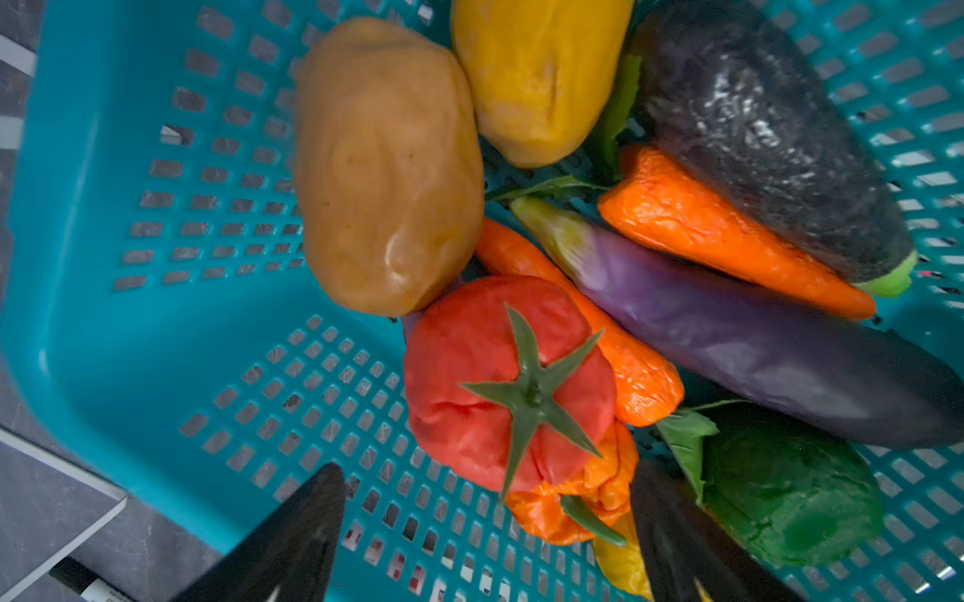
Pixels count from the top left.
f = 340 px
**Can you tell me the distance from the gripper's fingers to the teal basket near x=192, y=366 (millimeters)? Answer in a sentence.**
The teal basket near x=192, y=366 is located 128 millimeters from the end effector's fingertips.

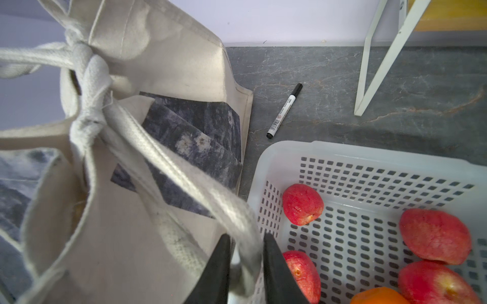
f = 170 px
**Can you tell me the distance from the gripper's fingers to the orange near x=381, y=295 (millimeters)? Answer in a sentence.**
The orange near x=381, y=295 is located 189 millimeters from the end effector's fingertips.

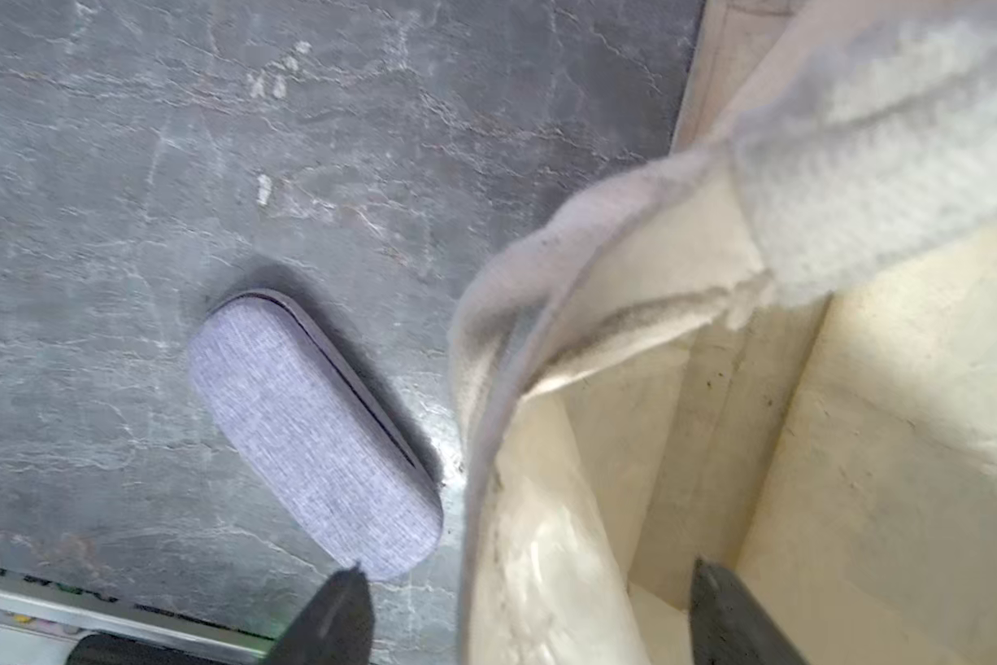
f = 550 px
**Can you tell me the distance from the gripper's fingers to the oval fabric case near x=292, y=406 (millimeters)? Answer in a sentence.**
The oval fabric case near x=292, y=406 is located 204 millimeters from the end effector's fingertips.

